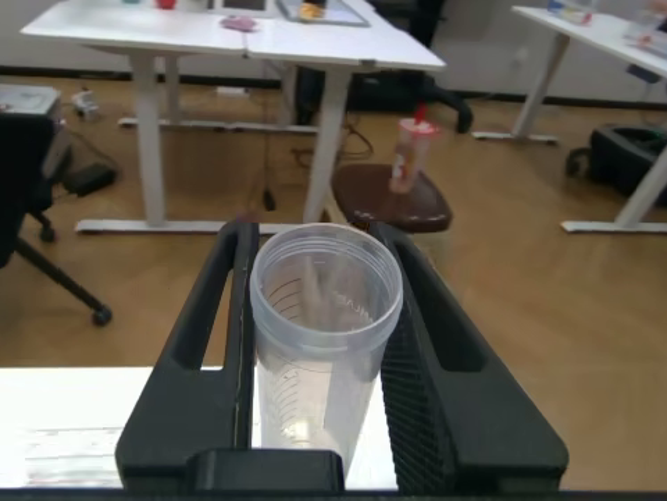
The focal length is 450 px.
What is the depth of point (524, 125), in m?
2.66
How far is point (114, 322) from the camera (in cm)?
136.6
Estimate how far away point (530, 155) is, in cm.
257.9
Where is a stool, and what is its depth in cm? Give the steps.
Location: (361, 203)
Endpoints: (332, 177), (448, 229)
Apparent size = sqrt((448 - 332)^2 + (229 - 177)^2) = 127 px
Real size ≈ 33.1 cm
Distance = focal length * real size / apparent size = 450 * 33.1 / 127 = 117.3 cm
